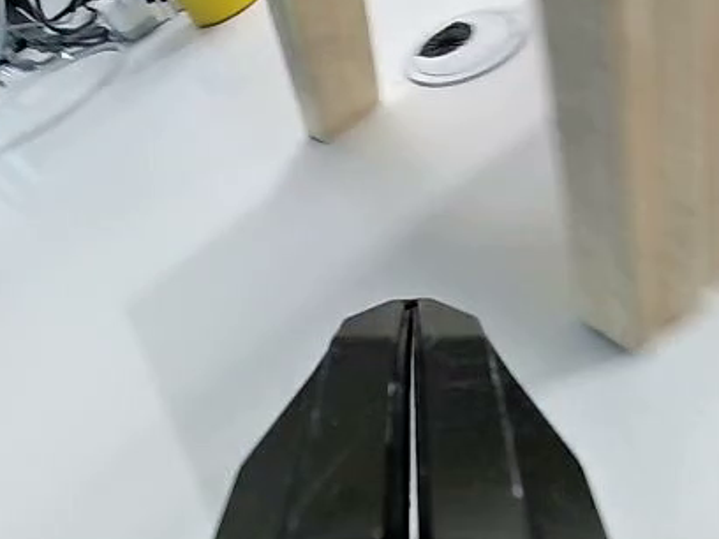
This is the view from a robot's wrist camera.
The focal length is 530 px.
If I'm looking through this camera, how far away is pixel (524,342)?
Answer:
Roughly 14.0 cm from the viewpoint.
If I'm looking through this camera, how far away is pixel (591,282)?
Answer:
Roughly 12.3 cm from the viewpoint.
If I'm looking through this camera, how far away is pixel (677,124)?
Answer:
Roughly 9.8 cm from the viewpoint.
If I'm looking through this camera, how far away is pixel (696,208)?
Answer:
Roughly 10.9 cm from the viewpoint.
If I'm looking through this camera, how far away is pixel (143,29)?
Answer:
Roughly 52.2 cm from the viewpoint.
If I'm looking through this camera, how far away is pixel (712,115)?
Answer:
Roughly 10.0 cm from the viewpoint.
